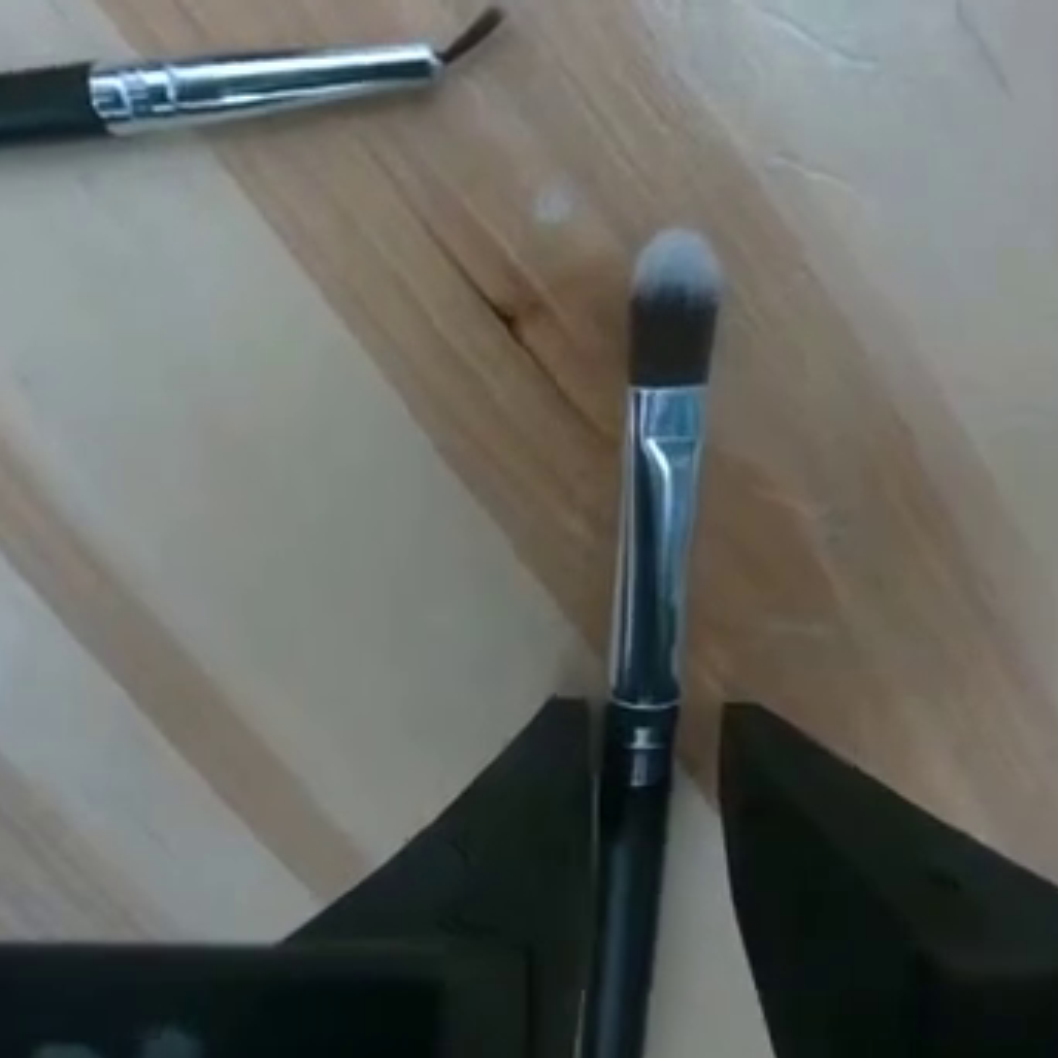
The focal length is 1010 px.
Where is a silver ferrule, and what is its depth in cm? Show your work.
Position in the image: (196, 91)
Opposite edges: (91, 103), (437, 55)
Size in the image = sqrt((437 - 91)^2 + (103 - 55)^2) = 349 px
True size ≈ 2.6 cm
Depth = focal length * true size / size in the image = 1010 * 2.6 / 349 = 7.5 cm
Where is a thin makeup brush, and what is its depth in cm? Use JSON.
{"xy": [85, 97], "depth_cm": 7.3}
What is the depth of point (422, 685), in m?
0.090
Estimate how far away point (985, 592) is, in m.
0.090
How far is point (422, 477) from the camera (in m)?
0.084
